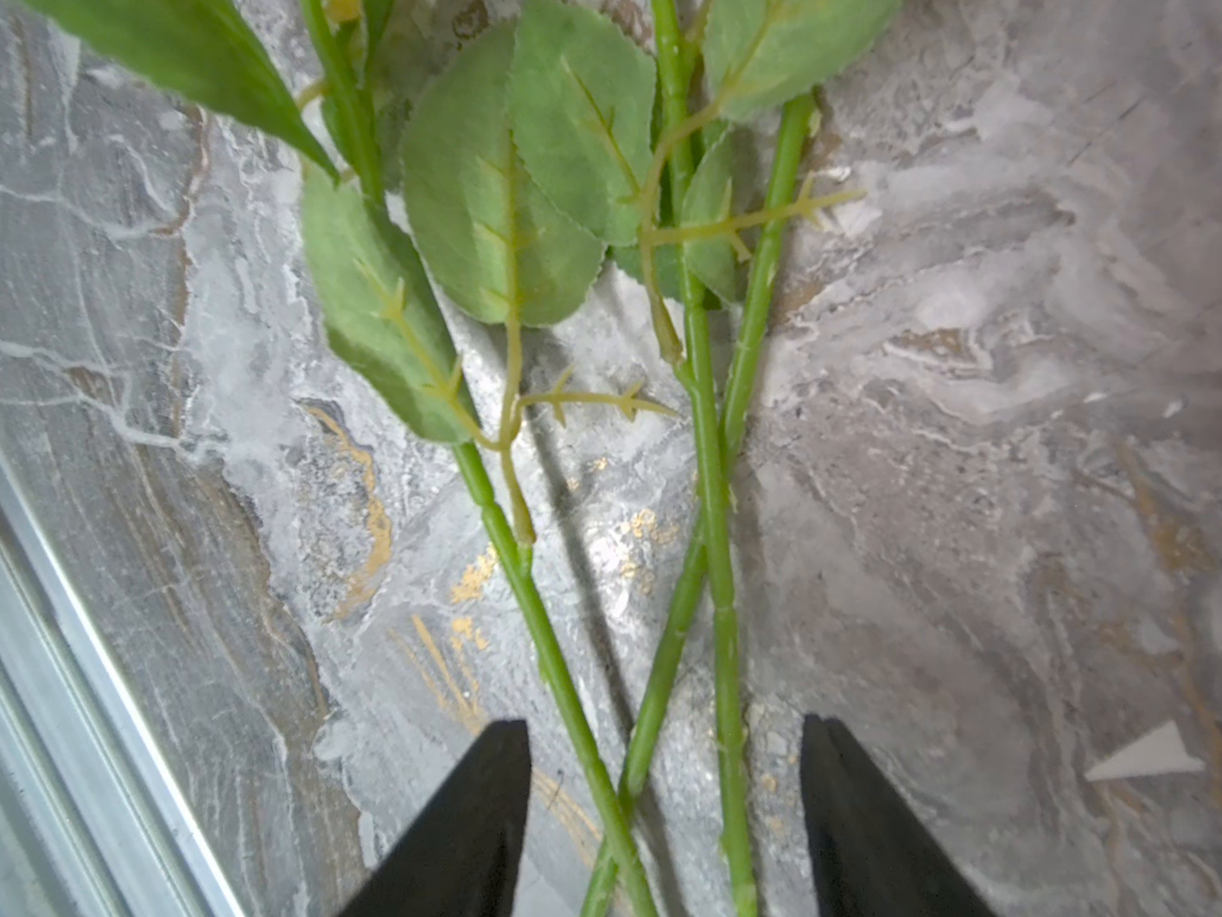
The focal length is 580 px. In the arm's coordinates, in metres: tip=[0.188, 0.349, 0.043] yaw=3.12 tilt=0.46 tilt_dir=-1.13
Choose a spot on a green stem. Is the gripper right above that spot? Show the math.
Green stem: at (550, 658)
Spot straight below the gripper: (705, 660)
Gap right in the picture ≈ -0.031 m
Gap up in the picture ≈ 0.003 m
Picture right, in the arm's axes = (cos(yaw), sin(yaw)) = (cos(3.12), sin(3.12)) = (-1.000, 0.022)
Picture up, in the arm's axes = (-sin(yaw), cos(yaw)) = (-0.022, -1.000)
Move = gap right × picture right + gap up × picture up = -0.031 × (-1.000, 0.022) + 0.003 × (-0.022, -1.000) = (0.031, -0.004) m
Target = tip + move = (0.188, 0.349) + (0.031, -0.004) = (0.219, 0.345) m
Distance to move = √(0.031² + (-0.004)²) = 0.031 m
Lined up (within 0.02 m)? 0.031 ≥ 0.02, so no
